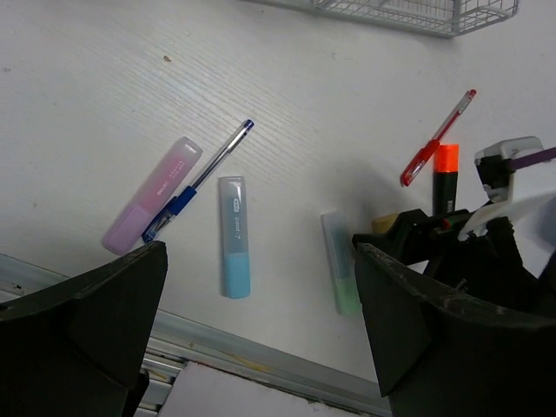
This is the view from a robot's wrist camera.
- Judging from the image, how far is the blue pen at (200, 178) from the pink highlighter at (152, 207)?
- about 2.0in
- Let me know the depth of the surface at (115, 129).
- about 11.3in
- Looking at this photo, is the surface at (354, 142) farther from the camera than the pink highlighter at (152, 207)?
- yes
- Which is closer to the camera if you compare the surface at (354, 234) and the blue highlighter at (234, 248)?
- the blue highlighter at (234, 248)
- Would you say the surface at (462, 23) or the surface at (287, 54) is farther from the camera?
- the surface at (462, 23)
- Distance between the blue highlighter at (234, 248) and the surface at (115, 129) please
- about 5.8in
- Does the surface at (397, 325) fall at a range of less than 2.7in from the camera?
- no
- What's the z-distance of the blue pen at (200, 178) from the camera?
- about 12.4in
